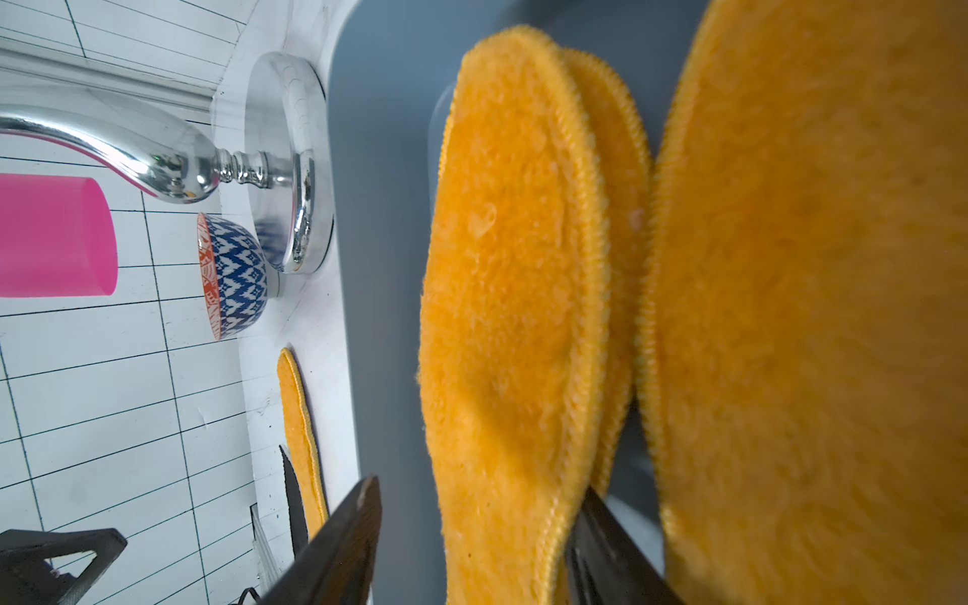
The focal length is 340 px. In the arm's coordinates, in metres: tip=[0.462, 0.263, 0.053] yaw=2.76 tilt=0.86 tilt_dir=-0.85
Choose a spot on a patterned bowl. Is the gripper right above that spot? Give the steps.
Patterned bowl: pixel (233, 277)
Spot straight below the gripper: (513, 469)
Gap right in the picture: about -0.302 m
Gap up in the picture: about 0.047 m
Picture right, in the arm's axes = (cos(yaw), sin(yaw)) = (cos(2.76), sin(2.76)) = (-0.928, 0.372)
Picture up, in the arm's axes = (-sin(yaw), cos(yaw)) = (-0.372, -0.928)
Move = gap right * picture right + gap up * picture up = -0.302 * (-0.928, 0.372) + 0.047 * (-0.372, -0.928) = (0.263, -0.156) m
Target = tip + move = (0.462, 0.263) + (0.263, -0.156) = (0.725, 0.107) m
Distance to move = sqrt(0.263^2 + (-0.156)^2) = 0.306 m
Lined up (within 0.02 m)? 0.306 >= 0.02, so no
